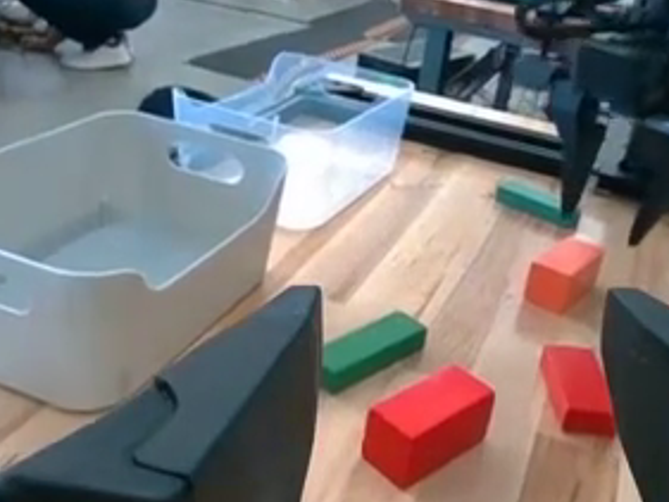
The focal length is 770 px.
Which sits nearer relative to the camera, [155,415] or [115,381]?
[155,415]

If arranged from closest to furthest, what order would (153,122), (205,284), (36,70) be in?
1. (205,284)
2. (153,122)
3. (36,70)

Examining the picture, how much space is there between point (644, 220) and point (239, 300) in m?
0.277

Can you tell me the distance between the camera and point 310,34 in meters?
4.507

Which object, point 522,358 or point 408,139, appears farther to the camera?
point 408,139

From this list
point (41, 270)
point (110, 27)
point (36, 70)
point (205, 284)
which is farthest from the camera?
point (36, 70)

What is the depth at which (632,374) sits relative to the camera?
94 millimetres

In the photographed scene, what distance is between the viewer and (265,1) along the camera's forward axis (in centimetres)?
501.9

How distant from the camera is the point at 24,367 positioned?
14.84 inches

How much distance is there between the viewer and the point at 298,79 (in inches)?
29.03

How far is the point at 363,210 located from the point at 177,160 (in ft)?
0.526

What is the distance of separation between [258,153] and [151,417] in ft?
1.441

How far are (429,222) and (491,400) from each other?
253 millimetres

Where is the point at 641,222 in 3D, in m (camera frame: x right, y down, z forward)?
(0.213, -0.020, 0.519)

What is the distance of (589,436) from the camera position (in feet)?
1.304

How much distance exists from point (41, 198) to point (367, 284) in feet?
0.691

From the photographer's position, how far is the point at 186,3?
196.95 inches

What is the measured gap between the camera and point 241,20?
484.6cm

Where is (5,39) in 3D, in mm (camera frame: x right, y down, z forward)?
(-1667, -1087, 4012)

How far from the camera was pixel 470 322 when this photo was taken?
490 mm

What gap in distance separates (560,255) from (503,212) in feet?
0.436

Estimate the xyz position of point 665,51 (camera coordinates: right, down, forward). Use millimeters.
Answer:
(191, -115, 422)

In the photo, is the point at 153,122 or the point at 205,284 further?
the point at 153,122
